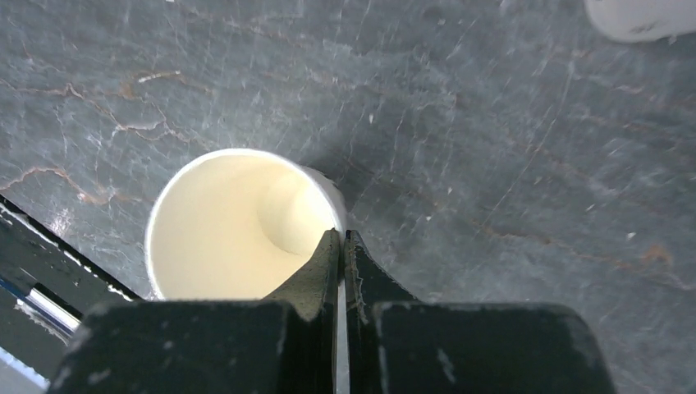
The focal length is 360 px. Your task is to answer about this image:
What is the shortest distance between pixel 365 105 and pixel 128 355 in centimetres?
22.5

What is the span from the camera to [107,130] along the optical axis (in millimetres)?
266

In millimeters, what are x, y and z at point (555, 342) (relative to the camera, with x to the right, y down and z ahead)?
(19, 13, 32)

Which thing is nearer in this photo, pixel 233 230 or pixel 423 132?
pixel 233 230

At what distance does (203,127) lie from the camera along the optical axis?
0.841 ft

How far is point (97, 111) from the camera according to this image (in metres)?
0.264

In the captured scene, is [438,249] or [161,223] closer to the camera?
[161,223]

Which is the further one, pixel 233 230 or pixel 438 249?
pixel 438 249

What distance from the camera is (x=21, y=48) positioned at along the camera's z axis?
10.31 inches

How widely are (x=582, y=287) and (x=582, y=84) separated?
0.137 meters

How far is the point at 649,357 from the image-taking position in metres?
0.248

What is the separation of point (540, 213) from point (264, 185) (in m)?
0.184

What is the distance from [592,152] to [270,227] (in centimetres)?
21.6

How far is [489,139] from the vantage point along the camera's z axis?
235 mm

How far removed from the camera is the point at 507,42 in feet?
0.732

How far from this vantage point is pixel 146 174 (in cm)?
26.8

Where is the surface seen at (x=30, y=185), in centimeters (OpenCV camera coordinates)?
(-25.3, -1.1, 28.1)
